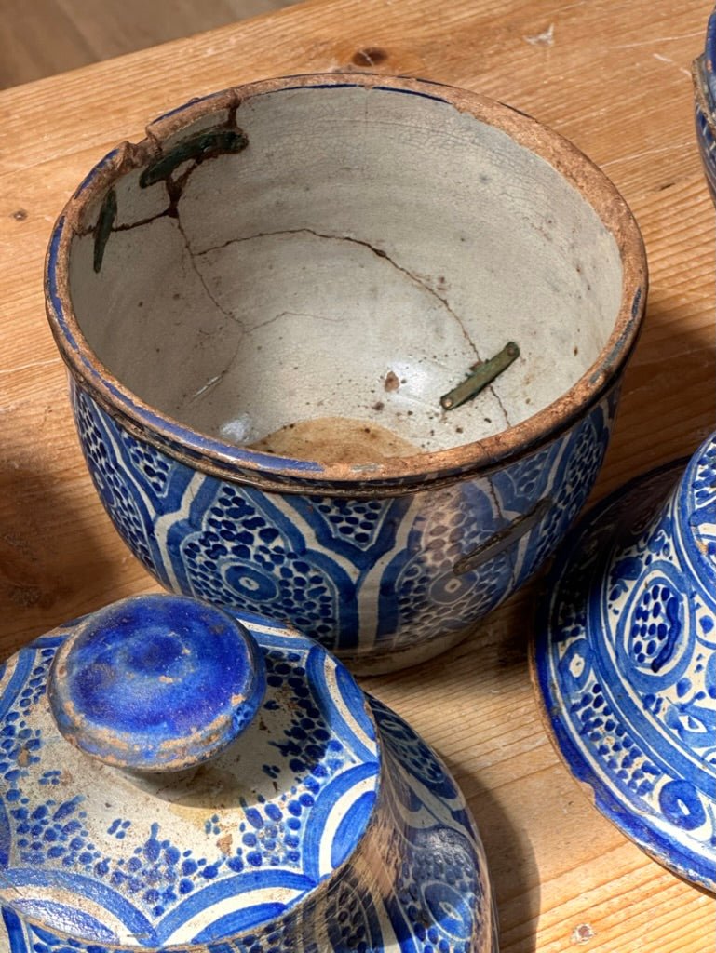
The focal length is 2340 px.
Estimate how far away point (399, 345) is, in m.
1.090
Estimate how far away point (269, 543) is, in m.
0.861
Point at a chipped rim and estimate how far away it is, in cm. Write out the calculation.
Position in the image: (350, 474)
Edge pixels: (49, 321), (645, 288)
Span in the image = √((645 − 49)² + (321 − 288)²) = 597 px
True span ≈ 22.0 cm
Depth = focal length × true span / span in the image = 2340 × 22.0 / 597 = 86.2 cm
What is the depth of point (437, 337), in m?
1.081
